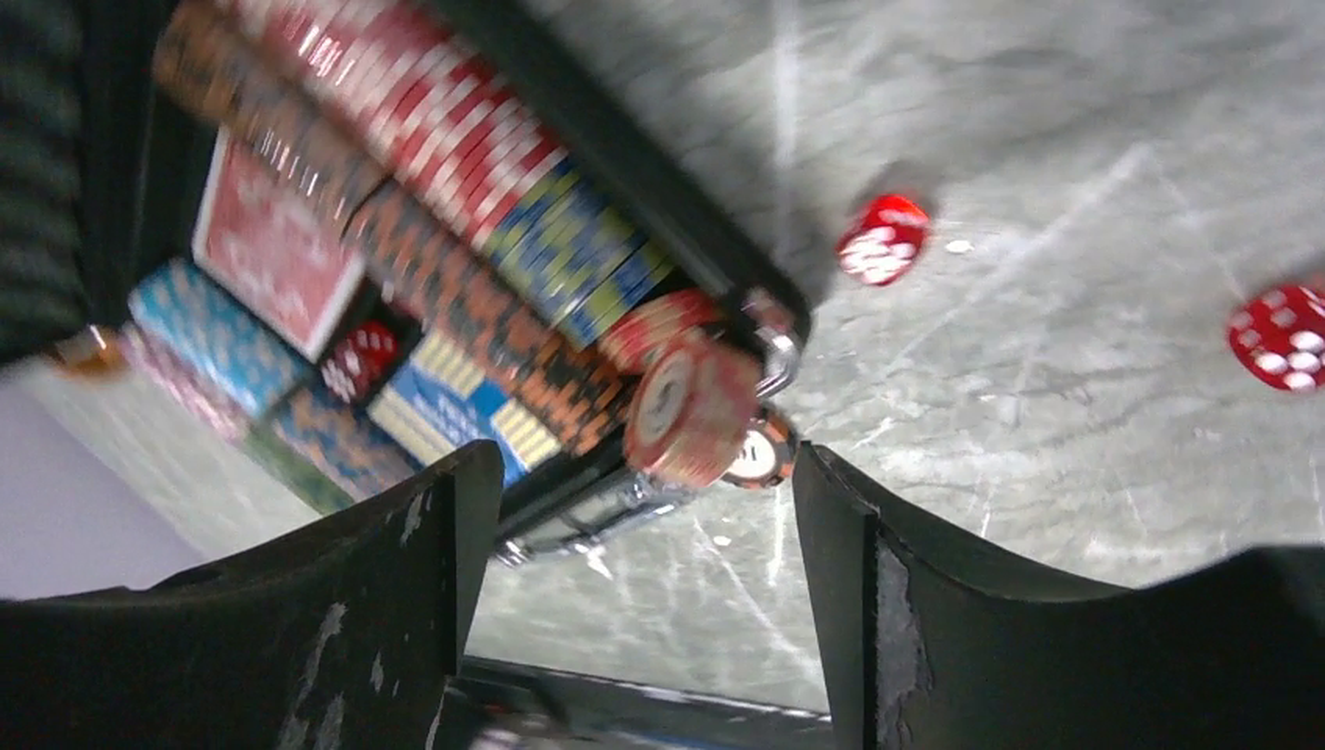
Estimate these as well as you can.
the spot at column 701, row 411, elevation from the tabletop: 6.3 cm
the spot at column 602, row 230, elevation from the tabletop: 3.7 cm
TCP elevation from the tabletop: 8.6 cm
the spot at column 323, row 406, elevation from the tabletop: 3.4 cm
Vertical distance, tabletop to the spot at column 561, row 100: 3.0 cm
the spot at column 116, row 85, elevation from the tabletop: 4.0 cm
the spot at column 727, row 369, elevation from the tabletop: 5.0 cm
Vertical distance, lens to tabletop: 17.9 cm
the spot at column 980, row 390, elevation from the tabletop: 0.0 cm
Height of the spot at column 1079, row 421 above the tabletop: 0.0 cm
